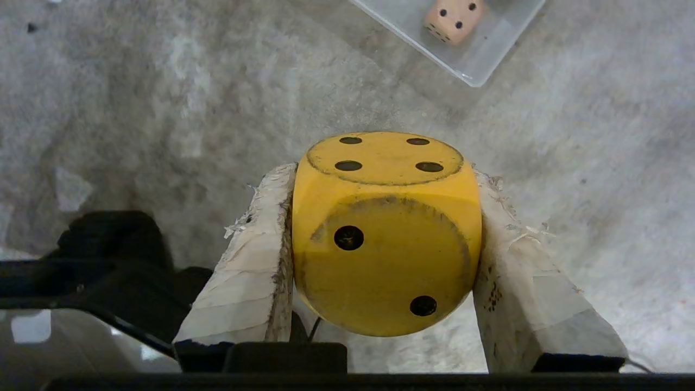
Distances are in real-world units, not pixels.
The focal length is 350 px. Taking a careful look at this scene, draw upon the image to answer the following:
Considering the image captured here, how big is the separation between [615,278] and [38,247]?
2.843 ft

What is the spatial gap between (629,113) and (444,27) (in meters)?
0.273

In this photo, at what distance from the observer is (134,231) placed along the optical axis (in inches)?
17.76

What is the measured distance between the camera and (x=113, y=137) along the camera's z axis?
471 mm

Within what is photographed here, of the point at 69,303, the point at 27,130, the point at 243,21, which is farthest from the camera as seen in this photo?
the point at 27,130

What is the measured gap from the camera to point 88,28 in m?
0.431

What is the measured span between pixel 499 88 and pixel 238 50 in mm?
329

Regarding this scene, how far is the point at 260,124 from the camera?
458 millimetres

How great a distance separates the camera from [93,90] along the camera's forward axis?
1.488ft

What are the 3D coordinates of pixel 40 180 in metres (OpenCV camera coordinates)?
(-0.438, -0.026, 0.494)

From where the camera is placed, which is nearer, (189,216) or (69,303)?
(69,303)

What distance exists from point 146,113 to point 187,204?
0.132m

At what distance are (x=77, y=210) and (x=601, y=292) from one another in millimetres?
784

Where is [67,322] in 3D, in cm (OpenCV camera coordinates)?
(-21.2, 9.3, 26.2)

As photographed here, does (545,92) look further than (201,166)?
No

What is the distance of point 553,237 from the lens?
0.488 m

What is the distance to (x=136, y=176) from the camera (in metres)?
0.486

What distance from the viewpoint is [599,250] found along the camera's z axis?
19.47 inches

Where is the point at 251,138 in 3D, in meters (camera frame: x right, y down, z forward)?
(-0.128, -0.079, 0.464)

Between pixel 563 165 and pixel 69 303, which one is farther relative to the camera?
pixel 563 165

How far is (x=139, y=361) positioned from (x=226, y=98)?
1.025ft

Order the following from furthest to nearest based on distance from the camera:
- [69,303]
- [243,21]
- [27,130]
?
[27,130] → [243,21] → [69,303]

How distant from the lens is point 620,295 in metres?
0.518
